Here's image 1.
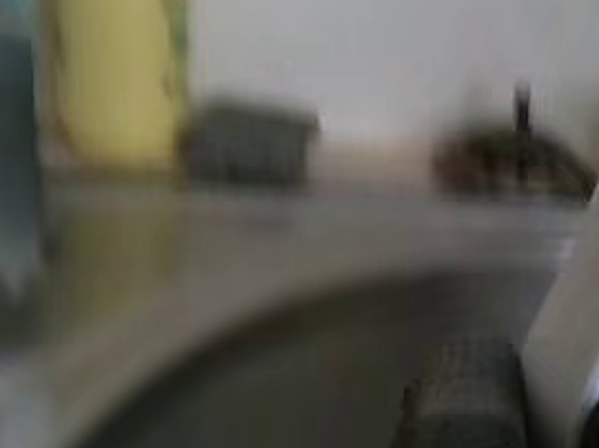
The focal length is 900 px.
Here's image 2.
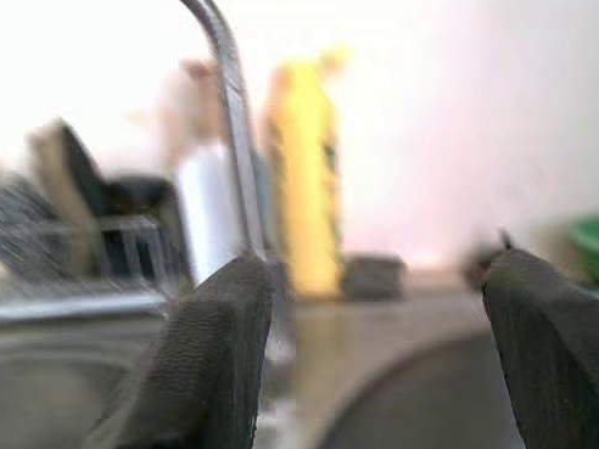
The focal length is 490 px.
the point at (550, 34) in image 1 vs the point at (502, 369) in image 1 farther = point at (550, 34) in image 1
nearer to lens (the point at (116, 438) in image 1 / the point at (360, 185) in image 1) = point at (116, 438) in image 1
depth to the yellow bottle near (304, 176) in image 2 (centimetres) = 39
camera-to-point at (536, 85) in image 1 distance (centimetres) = 42
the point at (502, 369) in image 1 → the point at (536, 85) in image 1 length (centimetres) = 37
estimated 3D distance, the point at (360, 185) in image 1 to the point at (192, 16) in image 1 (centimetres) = 10
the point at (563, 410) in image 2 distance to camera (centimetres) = 6
